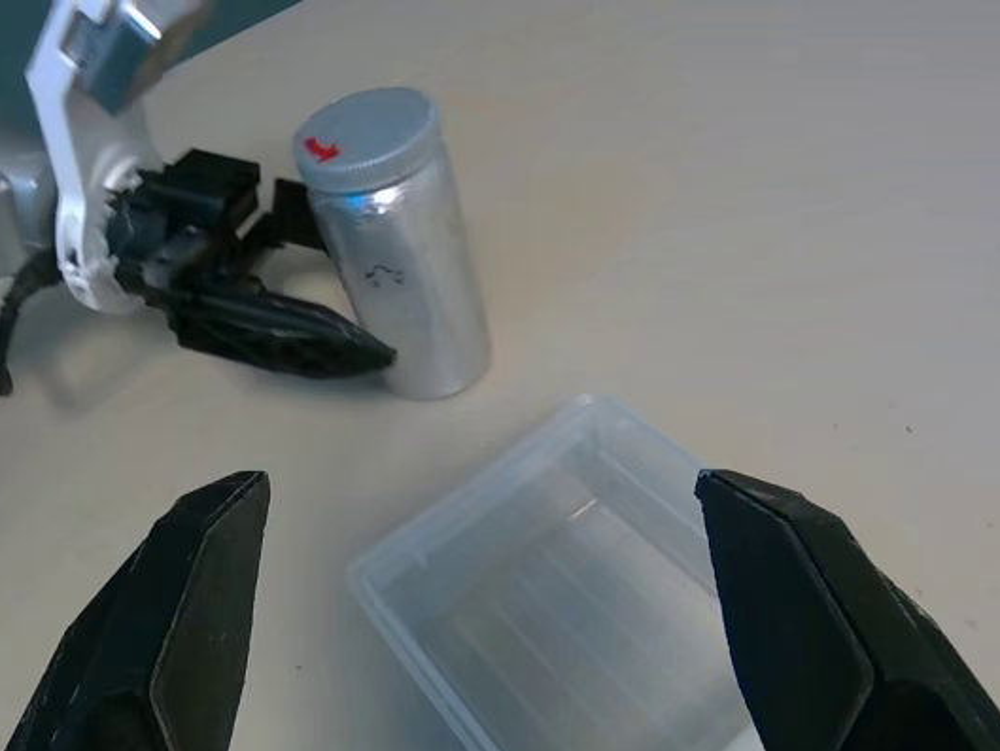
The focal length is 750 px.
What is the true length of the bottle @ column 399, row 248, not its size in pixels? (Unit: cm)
Estimated 11.8 cm.
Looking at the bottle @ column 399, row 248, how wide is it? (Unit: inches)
1.9 in or so.
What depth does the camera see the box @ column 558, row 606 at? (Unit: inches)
Around 9.5 in.
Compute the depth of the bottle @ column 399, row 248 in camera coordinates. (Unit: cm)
25.6 cm, roughly.
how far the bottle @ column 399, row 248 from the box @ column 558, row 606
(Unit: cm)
Around 13.1 cm, point to point.
